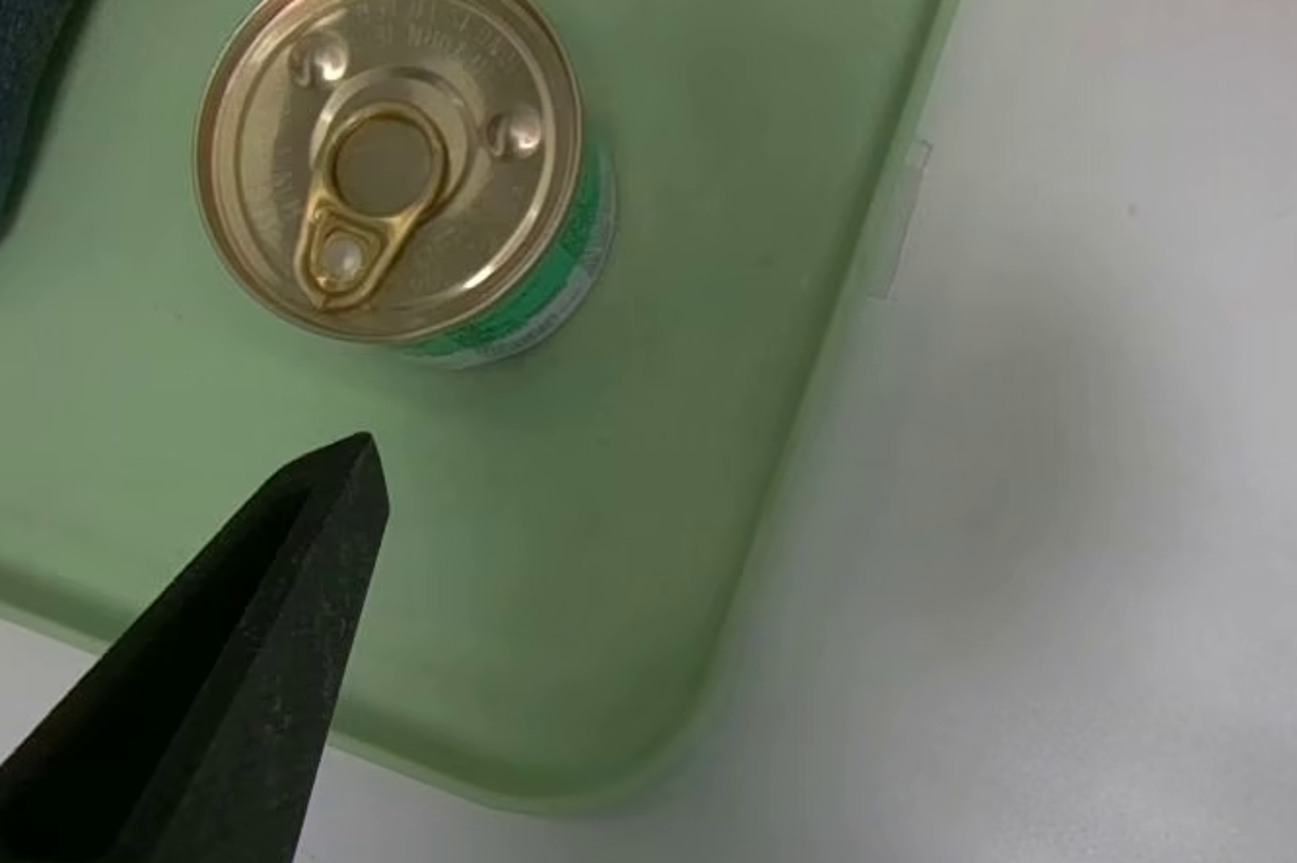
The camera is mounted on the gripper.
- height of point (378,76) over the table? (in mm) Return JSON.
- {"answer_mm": 38}
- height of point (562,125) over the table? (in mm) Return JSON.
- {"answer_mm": 38}
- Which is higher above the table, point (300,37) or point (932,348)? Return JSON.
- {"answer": "point (300,37)"}
